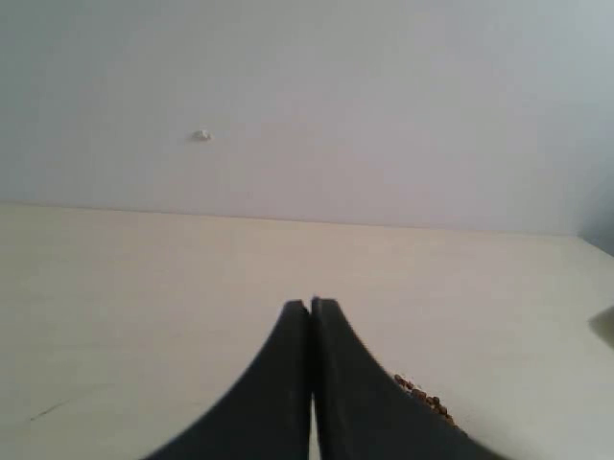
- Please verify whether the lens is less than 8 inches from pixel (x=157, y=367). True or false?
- false
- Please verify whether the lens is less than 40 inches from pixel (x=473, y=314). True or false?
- true
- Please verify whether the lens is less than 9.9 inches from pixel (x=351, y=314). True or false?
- false
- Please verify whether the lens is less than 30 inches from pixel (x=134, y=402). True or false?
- true
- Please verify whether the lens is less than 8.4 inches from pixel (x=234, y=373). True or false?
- false
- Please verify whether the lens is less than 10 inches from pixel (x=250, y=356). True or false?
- false
